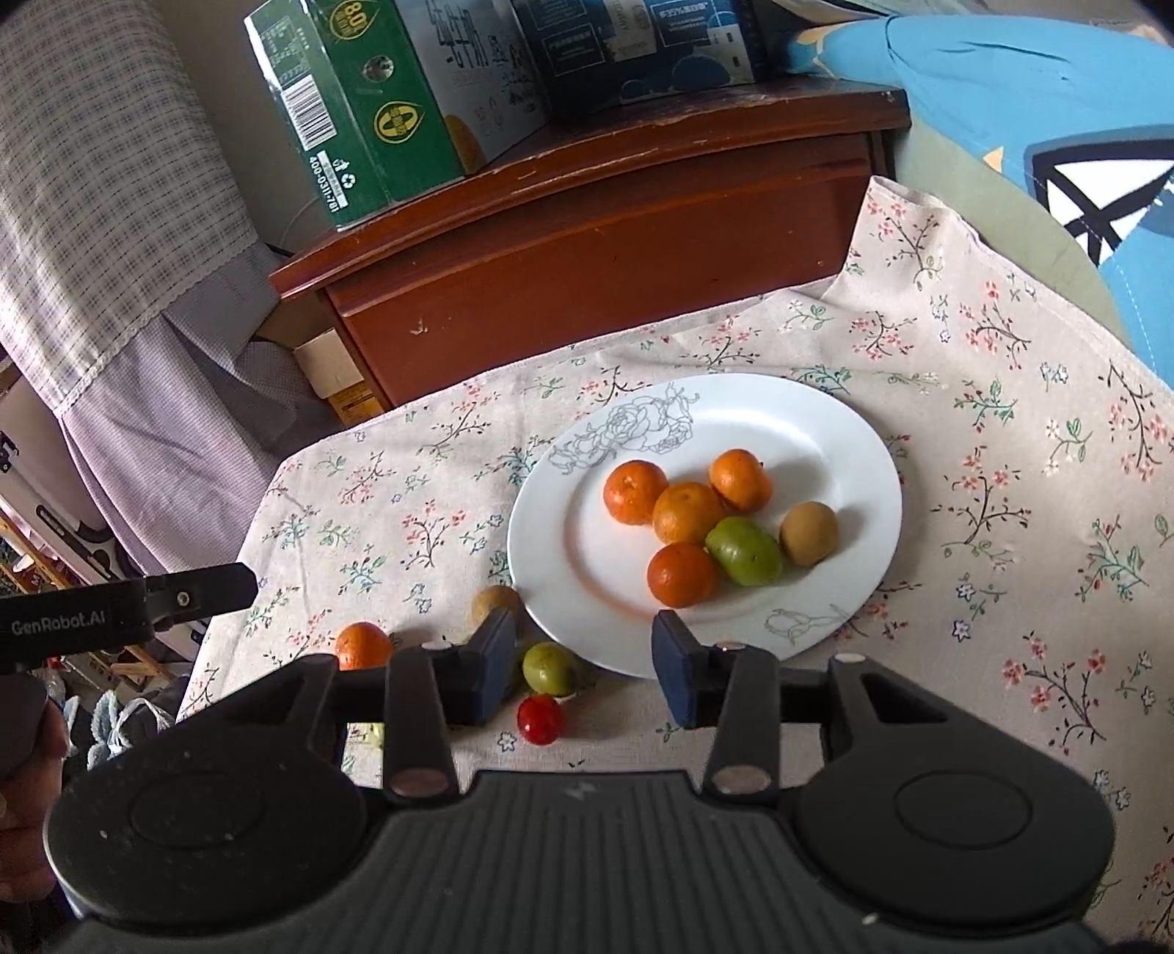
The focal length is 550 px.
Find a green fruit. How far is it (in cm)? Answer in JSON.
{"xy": [739, 544], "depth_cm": 22.7}
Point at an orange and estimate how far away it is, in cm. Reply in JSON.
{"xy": [682, 574], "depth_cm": 22.9}
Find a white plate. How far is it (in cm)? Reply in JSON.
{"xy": [577, 564], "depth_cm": 27.8}
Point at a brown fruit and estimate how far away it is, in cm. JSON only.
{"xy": [808, 534], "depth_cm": 22.4}
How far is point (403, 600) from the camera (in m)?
0.308
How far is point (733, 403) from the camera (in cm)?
32.3
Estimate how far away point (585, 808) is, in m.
0.053
